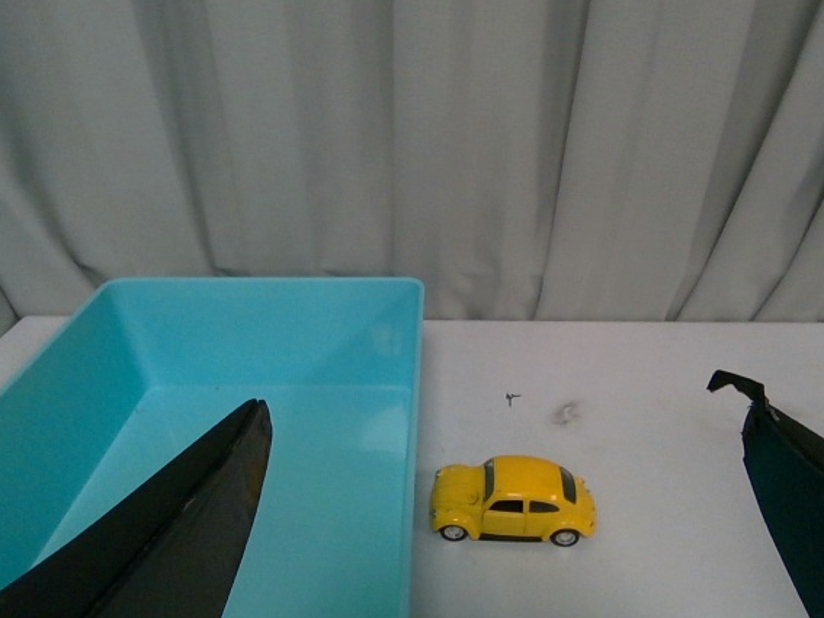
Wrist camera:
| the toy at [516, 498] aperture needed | 50 mm |
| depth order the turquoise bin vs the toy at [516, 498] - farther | the turquoise bin |
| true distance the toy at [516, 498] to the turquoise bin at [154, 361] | 314 mm |
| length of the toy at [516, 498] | 102 mm |
